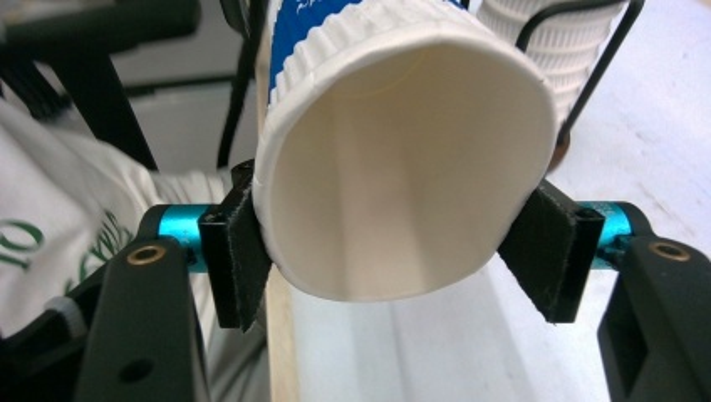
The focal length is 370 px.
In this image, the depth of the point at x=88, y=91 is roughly 16.7in.
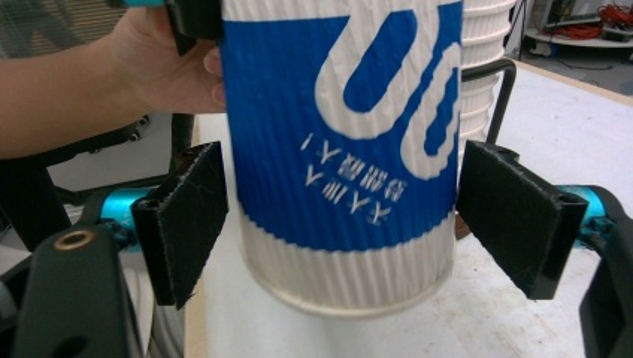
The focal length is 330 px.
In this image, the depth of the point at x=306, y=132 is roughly 3.3in.
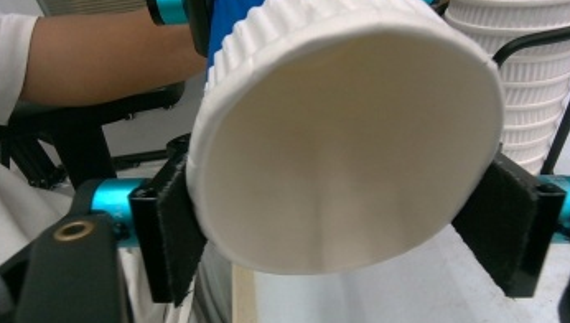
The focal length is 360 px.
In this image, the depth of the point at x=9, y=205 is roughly 11.1in.
